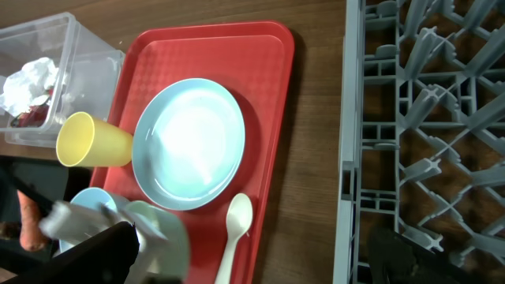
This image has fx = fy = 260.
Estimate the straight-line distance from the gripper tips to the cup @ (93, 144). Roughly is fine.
32 cm
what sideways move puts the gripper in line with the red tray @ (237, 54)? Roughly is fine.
2 cm left
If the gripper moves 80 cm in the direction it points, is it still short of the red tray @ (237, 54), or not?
No
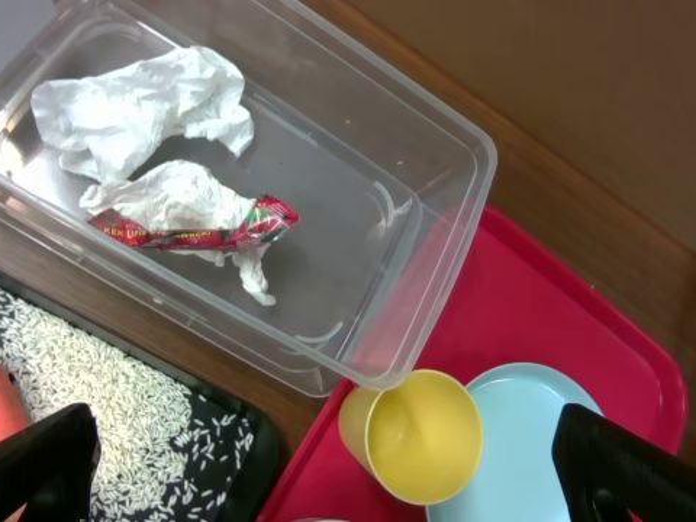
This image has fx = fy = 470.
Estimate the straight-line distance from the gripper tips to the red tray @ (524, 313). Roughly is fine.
36 cm
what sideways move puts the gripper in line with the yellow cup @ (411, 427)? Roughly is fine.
6 cm right
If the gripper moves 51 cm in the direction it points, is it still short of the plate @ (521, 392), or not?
No
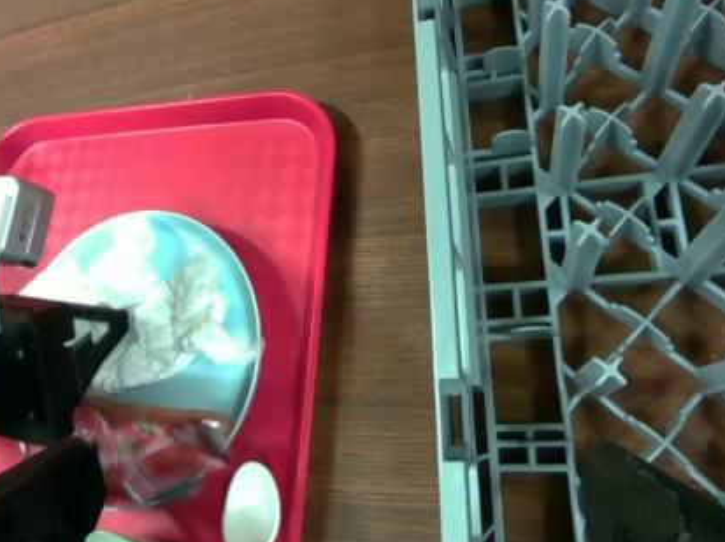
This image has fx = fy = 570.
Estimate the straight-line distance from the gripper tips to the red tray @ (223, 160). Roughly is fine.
33 cm
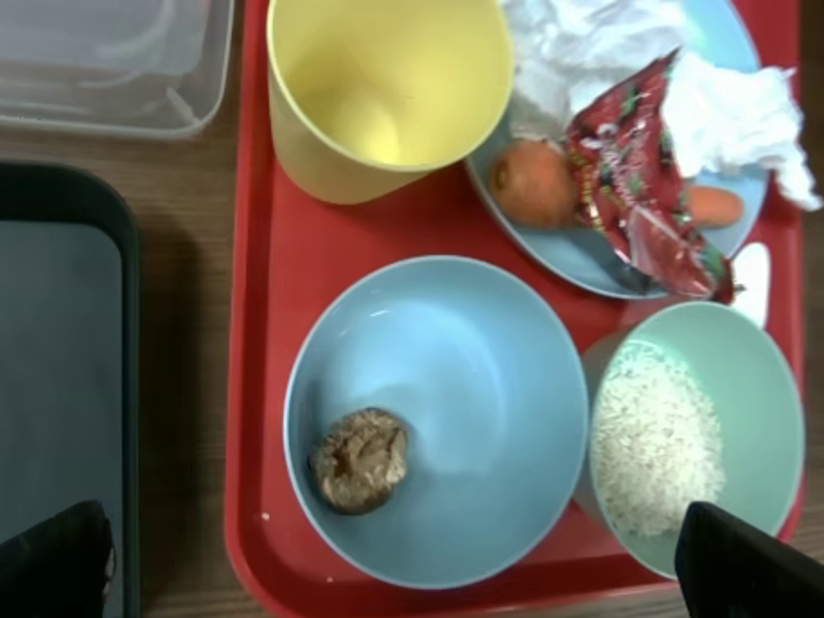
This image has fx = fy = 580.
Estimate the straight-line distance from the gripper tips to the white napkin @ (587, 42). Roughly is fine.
23 cm
